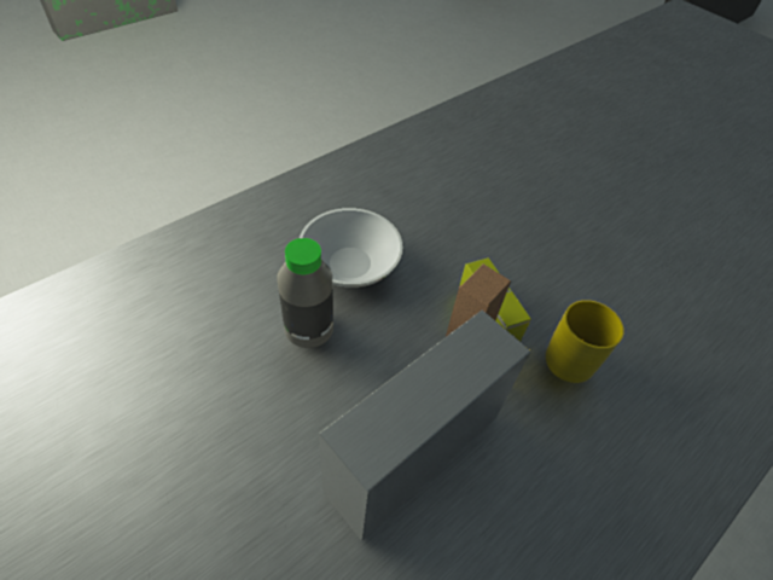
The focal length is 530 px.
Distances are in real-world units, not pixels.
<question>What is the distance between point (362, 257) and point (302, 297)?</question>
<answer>15 centimeters</answer>
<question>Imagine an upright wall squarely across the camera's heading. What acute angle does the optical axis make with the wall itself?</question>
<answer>39°</answer>
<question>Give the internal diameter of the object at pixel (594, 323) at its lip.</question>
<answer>5 centimeters</answer>
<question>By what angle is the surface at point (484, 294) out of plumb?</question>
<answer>89°</answer>
